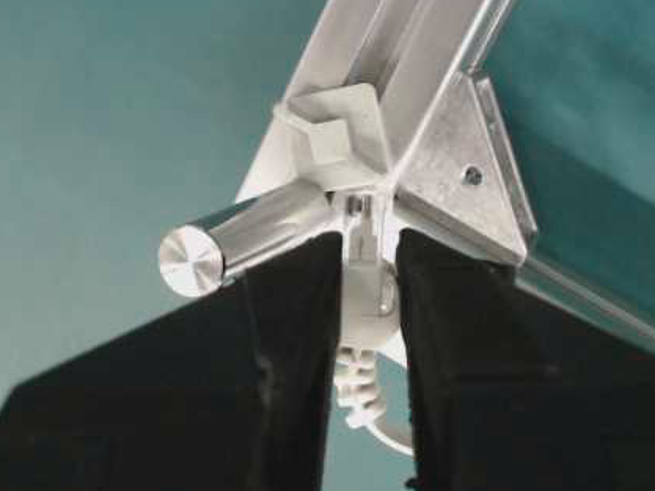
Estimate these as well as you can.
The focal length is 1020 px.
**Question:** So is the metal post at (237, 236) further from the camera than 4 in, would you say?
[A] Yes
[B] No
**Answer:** [A]

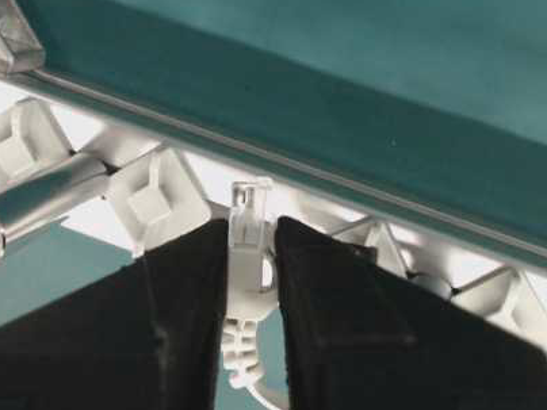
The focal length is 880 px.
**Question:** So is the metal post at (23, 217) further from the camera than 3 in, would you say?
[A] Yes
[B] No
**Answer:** [A]

